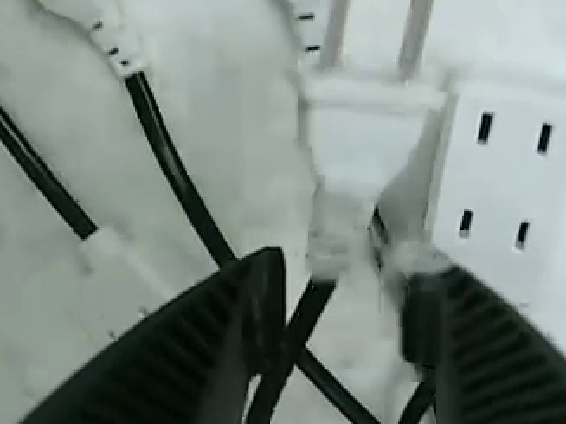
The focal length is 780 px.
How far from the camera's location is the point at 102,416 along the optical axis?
97 mm

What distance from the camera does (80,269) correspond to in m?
0.221

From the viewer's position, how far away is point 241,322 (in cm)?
11.9

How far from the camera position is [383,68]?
7.01 inches

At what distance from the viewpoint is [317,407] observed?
0.706 ft

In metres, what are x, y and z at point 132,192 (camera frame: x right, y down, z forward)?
(-0.040, -0.005, 0.208)

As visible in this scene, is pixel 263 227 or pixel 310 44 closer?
pixel 310 44

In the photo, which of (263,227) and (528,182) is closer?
(528,182)

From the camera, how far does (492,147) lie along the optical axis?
0.158m

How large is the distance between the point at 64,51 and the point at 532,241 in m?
0.123

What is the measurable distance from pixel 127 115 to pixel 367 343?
0.085 metres

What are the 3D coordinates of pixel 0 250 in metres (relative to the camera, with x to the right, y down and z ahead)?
(-0.079, 0.011, 0.227)

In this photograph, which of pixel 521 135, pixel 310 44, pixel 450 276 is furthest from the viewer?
pixel 310 44

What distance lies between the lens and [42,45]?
202mm

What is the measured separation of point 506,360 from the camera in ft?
0.345

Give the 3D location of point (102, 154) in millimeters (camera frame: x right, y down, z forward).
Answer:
(-47, -15, 207)

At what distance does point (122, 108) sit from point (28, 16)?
1.30 inches

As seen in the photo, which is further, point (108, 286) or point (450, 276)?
point (108, 286)

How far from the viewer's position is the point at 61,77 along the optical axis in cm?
20.3

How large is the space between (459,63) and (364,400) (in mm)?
93

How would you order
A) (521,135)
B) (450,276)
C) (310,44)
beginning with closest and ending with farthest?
(450,276) → (521,135) → (310,44)

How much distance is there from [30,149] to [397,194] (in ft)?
0.315

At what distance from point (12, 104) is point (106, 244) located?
0.154ft
